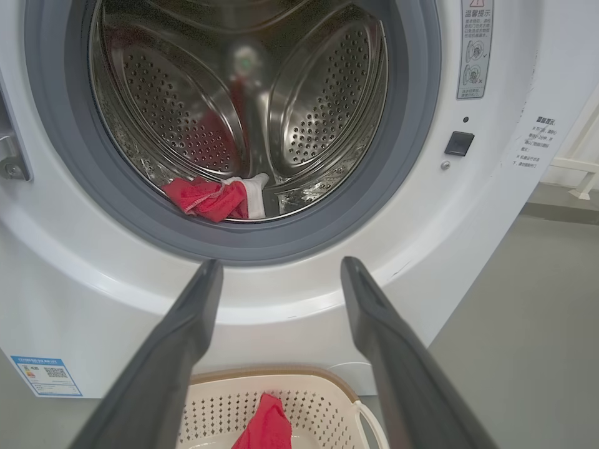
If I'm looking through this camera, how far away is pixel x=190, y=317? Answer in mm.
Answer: 80 millimeters.
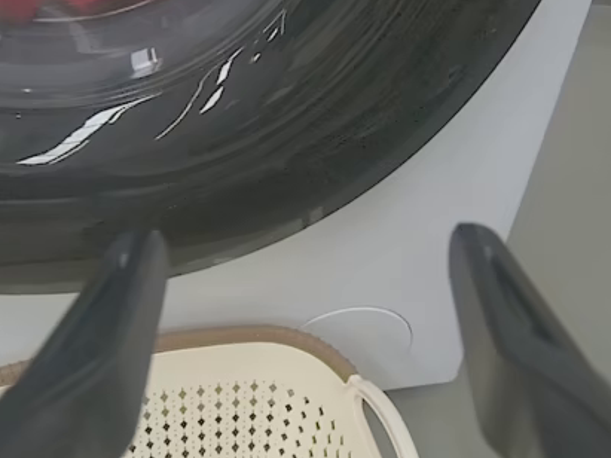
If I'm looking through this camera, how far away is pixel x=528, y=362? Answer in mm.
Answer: 79 millimeters.
